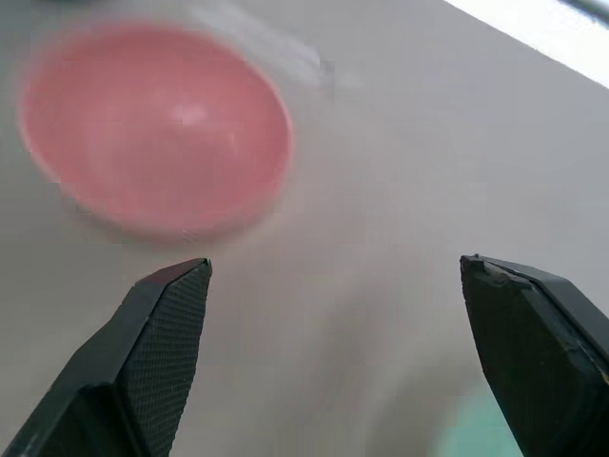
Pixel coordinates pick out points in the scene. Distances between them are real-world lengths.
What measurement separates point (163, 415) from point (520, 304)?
0.072m

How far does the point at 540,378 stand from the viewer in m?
0.067

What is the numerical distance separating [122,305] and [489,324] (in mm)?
79

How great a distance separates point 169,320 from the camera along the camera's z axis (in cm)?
7.4

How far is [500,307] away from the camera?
80 mm

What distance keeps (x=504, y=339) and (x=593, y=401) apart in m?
0.022

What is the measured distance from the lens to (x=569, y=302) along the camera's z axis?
68 millimetres

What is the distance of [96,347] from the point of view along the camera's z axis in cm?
6.2

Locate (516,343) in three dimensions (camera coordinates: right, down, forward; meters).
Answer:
(0.044, 0.023, 0.075)

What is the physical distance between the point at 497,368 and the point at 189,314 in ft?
0.230

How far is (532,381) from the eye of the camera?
70mm

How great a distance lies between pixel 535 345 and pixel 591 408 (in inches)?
0.51

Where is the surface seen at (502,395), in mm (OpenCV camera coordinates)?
(44, 36, 80)

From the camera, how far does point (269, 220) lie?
259mm

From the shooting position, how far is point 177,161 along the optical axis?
10.30 inches

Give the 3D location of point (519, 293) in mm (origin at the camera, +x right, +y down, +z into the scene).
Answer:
(43, 13, 74)

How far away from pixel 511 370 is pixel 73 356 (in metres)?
0.083

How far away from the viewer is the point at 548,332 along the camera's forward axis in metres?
0.065
